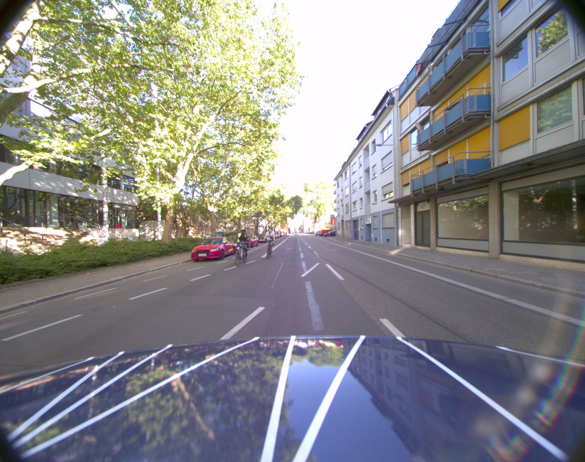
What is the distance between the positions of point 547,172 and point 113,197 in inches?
1361

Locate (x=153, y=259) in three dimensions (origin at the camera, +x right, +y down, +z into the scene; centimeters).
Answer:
(-850, 156, 1242)

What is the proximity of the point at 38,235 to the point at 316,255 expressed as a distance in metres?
18.2

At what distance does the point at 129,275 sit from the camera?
8.78 m

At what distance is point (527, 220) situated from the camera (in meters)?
12.7

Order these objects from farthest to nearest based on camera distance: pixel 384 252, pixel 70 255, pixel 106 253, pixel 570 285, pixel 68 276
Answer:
1. pixel 384 252
2. pixel 106 253
3. pixel 70 255
4. pixel 68 276
5. pixel 570 285

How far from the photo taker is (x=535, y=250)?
7567 mm

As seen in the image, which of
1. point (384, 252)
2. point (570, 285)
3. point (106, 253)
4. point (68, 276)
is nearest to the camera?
point (570, 285)

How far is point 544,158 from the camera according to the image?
641 cm

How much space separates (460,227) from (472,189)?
369cm

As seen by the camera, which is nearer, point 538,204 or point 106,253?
point 106,253

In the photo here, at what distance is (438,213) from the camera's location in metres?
12.7

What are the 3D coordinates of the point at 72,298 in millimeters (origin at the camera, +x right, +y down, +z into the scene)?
(-6535, 1928, 6072)

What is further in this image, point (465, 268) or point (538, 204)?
point (538, 204)

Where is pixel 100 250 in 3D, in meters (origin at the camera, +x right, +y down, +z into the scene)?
(-9.92, 0.91, 10.54)

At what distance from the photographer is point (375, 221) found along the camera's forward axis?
2288 cm

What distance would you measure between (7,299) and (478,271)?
49.0ft

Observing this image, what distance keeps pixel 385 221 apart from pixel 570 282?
14.8m

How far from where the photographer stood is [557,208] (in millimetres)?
12662

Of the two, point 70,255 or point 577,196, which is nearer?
point 70,255

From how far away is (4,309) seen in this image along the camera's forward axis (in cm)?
503

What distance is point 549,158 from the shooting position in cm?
618

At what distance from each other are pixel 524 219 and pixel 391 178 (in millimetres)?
8890
